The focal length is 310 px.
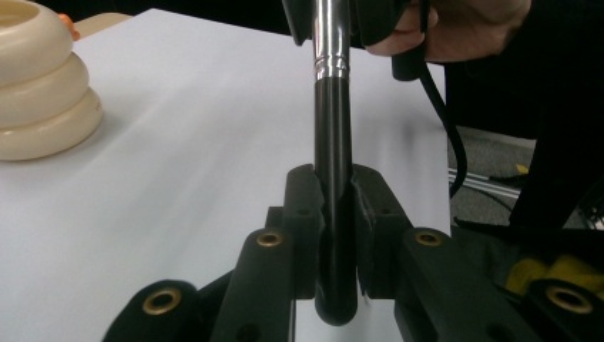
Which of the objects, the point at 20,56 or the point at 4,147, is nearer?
the point at 20,56

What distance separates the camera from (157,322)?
0.052 meters

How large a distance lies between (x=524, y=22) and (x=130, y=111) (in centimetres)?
36.0

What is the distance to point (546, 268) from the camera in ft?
1.004

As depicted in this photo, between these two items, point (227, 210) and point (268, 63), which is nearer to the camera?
point (227, 210)

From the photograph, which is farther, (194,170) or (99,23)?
(99,23)

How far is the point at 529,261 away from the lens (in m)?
0.323

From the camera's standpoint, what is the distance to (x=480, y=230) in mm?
384

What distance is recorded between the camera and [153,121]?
1.010 ft

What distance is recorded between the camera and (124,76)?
367 mm

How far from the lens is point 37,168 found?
25.1 cm

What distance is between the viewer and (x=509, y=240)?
0.360 m

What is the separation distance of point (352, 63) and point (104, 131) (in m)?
0.322

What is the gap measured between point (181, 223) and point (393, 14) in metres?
0.190

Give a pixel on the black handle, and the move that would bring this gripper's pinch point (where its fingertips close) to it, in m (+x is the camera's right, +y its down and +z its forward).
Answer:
(332, 128), offset (0.000, -0.021, -0.018)

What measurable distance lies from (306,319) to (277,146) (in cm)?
16.3

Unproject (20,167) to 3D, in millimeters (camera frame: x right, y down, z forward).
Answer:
(-229, -3, 250)

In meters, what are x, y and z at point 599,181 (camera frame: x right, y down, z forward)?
(0.363, 0.013, 0.376)
